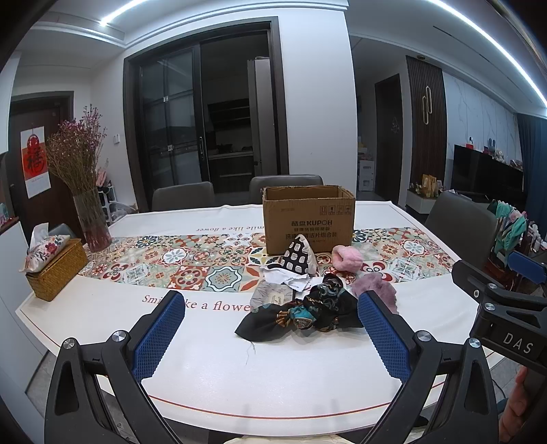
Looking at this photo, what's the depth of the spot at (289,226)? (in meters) 0.522 meters
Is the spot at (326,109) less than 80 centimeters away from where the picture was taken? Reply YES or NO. NO
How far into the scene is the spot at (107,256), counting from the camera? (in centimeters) 59.7 centimeters
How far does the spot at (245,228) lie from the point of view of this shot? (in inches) 29.1 inches
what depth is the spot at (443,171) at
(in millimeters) 2210 millimeters
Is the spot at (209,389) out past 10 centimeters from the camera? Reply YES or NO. YES
